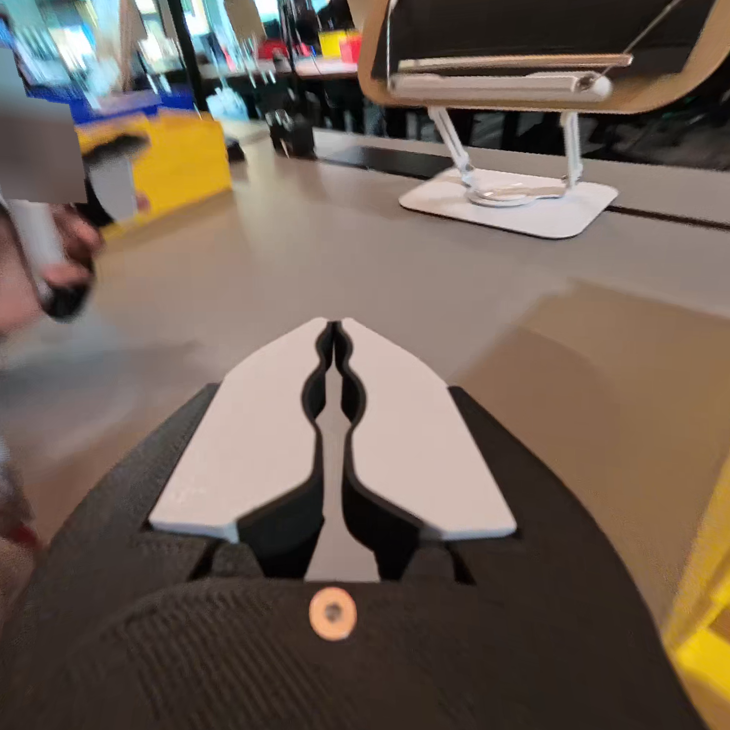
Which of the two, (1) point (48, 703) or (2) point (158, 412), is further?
(2) point (158, 412)

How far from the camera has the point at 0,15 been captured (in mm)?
3643

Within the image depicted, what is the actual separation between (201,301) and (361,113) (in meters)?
2.529

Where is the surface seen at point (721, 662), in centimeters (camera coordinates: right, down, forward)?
(10.1, 8.4, 12.5)

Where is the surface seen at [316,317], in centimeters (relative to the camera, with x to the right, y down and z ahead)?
(-4.7, -4.6, 34.8)

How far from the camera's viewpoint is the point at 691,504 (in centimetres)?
20.9

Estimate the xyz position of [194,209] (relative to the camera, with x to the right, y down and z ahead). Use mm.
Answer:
(-269, -245, 572)

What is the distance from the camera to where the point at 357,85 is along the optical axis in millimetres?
2055

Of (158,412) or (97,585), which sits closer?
(97,585)

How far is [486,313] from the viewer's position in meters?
0.334

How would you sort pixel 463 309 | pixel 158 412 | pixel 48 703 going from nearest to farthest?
pixel 48 703, pixel 158 412, pixel 463 309

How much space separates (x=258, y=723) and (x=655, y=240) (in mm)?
491

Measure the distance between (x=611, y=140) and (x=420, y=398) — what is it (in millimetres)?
2695

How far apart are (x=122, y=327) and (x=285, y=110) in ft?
2.203

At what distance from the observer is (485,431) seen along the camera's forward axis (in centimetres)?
8.8

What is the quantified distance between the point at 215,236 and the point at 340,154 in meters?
0.361

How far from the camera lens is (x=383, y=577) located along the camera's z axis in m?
0.191

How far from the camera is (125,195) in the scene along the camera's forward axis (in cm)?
29.3

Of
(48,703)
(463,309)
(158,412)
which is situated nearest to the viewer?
(48,703)

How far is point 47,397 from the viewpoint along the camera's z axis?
294mm

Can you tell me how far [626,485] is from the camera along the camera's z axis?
0.218 m

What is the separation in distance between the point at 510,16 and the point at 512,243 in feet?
0.647
